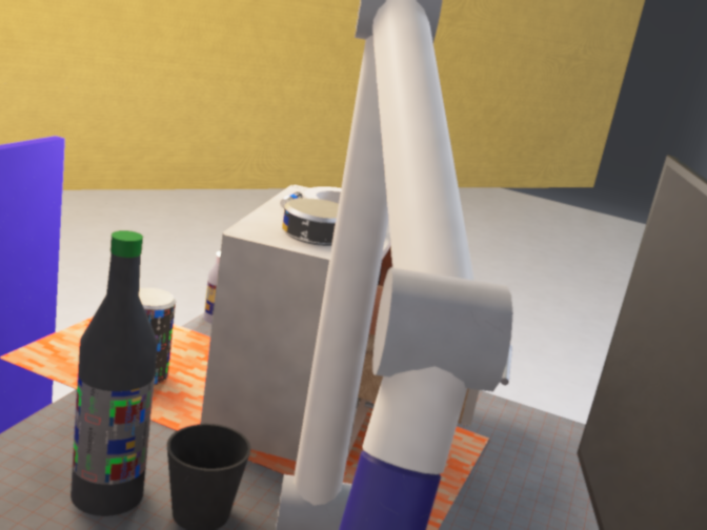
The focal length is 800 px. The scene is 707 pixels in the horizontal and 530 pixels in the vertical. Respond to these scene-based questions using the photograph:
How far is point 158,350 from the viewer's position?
42.83 inches

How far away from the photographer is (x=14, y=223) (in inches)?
54.12

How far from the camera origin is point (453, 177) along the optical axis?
19.08 inches

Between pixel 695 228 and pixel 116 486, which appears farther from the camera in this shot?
pixel 116 486

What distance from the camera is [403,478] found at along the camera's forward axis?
0.394 meters

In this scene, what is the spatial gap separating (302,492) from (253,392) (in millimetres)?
295

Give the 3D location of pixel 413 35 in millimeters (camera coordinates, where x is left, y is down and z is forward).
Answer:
(-44, -165, 573)

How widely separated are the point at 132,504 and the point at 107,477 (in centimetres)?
5.0

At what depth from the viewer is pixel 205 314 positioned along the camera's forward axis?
132.8 centimetres

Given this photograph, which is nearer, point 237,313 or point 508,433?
point 237,313

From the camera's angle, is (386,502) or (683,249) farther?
(683,249)

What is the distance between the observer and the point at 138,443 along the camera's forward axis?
0.838m

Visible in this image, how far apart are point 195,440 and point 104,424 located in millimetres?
110

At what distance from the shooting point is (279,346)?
95.2 centimetres

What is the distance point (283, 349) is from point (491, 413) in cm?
39.7

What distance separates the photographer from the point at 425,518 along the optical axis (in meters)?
0.403

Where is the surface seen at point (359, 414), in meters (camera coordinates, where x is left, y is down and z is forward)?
(-0.007, 0.191, 1.016)
